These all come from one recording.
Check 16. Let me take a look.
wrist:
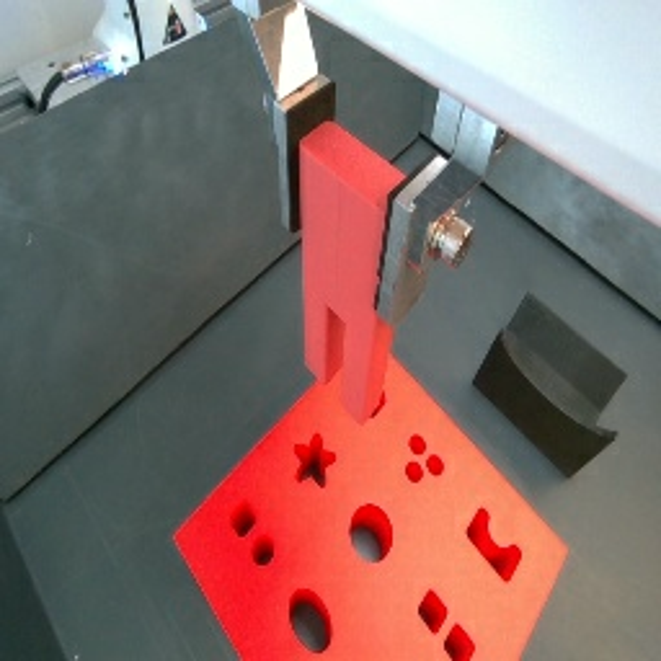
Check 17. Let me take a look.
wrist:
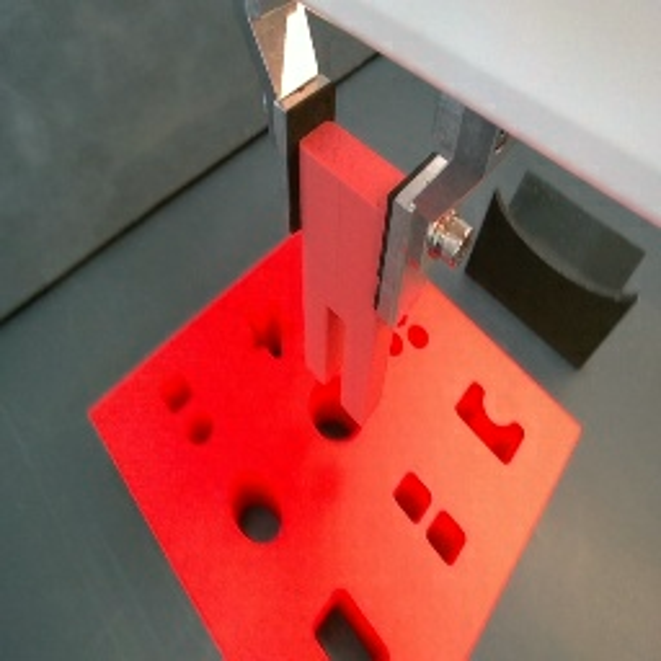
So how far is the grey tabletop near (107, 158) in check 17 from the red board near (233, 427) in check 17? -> 9.7 inches
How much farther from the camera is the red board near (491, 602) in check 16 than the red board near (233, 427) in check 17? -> 2.2 inches
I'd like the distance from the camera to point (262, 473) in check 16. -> 13.6 inches
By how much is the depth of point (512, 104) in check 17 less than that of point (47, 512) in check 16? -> 11.9 inches
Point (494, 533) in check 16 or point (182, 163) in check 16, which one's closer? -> point (494, 533) in check 16
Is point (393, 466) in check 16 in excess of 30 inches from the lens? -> no
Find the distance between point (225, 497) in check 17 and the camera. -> 9.3 inches
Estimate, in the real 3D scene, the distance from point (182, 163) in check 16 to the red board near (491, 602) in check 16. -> 16.6 inches
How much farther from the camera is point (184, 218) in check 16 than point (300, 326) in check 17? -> 5.8 inches
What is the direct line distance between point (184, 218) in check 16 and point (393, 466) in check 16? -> 11.5 inches
